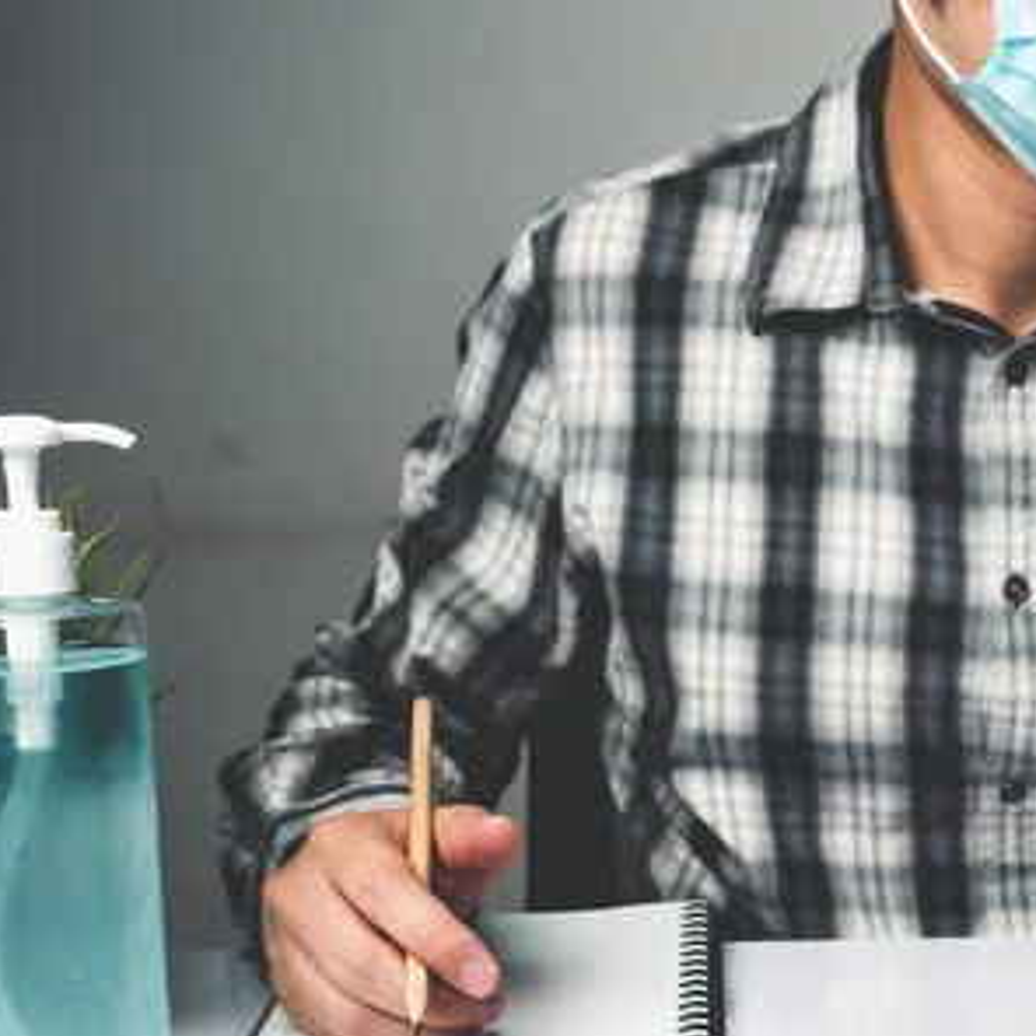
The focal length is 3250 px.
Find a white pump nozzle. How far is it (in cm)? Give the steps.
Position in the image: (33, 561)
Opposite edges: (29, 747), (33, 414)
Apparent size = sqrt((33 - 29)**2 + (747 - 414)**2) = 333 px
Real size ~ 8.5 cm
Depth = focal length * real size / apparent size = 3250 * 8.5 / 333 = 83.0 cm
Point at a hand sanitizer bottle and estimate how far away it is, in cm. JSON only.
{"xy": [47, 845], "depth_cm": 84.6}
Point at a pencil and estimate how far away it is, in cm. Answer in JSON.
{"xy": [418, 848], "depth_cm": 94.1}
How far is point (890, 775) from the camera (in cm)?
127.4
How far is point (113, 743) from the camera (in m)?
0.85
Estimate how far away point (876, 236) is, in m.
1.27
